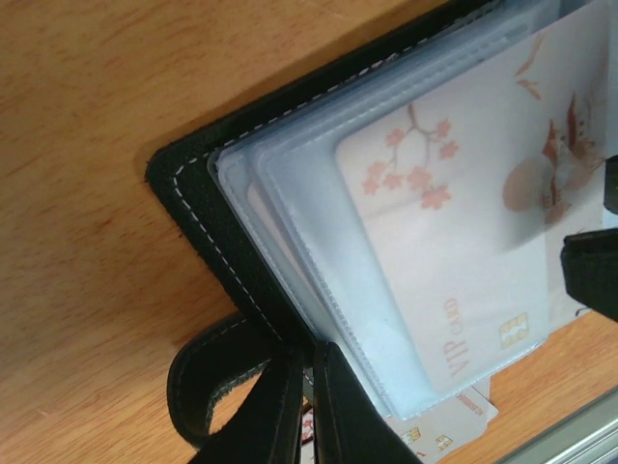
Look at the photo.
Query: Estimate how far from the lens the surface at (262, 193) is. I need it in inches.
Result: The camera is separated from the surface at (262, 193) by 3 in.
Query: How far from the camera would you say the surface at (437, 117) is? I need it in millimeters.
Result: The estimated depth of the surface at (437, 117) from the camera is 65 mm.
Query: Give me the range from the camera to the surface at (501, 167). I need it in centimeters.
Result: In this image, the depth of the surface at (501, 167) is roughly 7 cm.
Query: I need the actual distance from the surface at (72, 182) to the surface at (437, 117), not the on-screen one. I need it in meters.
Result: Taking depth into account, the surface at (72, 182) and the surface at (437, 117) are 0.06 m apart.
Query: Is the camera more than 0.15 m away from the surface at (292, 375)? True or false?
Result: False
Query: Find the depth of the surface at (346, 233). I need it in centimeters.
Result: Along the camera's viewing axis, the surface at (346, 233) is 7 cm out.
